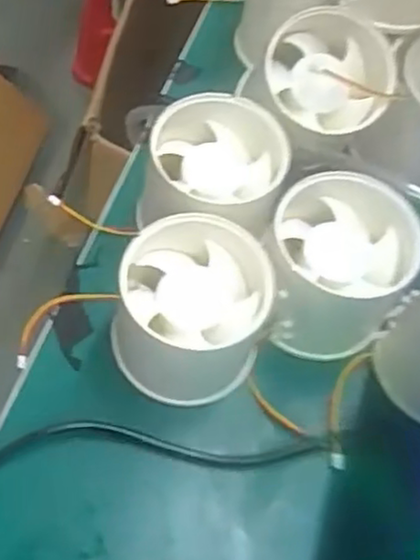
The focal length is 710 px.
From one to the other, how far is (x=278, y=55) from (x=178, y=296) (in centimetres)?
11.7

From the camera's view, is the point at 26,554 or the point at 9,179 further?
the point at 9,179

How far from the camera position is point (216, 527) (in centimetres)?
25.1

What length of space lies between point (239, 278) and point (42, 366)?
0.084 m

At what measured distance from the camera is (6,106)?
1209 millimetres

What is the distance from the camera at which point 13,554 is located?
23.7cm

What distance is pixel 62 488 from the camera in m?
0.250

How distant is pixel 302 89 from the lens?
291 mm

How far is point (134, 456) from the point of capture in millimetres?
259

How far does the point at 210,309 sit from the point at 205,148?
0.071 meters

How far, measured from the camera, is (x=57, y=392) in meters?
0.267

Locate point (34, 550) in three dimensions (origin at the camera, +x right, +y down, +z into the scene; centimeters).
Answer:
(-6.0, 9.2, 23.9)

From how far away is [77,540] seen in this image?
9.57 inches

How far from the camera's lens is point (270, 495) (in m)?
0.260

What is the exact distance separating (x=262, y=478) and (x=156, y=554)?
4.7 centimetres

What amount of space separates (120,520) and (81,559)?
18 mm

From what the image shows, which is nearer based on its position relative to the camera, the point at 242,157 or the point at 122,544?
the point at 122,544

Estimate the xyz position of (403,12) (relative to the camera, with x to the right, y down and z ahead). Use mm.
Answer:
(75, -106, 291)

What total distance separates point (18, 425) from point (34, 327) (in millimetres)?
41

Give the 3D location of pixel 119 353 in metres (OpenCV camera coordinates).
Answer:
(-0.036, 0.029, 0.277)

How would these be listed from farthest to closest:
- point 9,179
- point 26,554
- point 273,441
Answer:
point 9,179
point 273,441
point 26,554

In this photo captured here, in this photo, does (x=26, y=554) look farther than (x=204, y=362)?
No

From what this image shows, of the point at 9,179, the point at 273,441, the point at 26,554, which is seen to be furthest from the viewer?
the point at 9,179
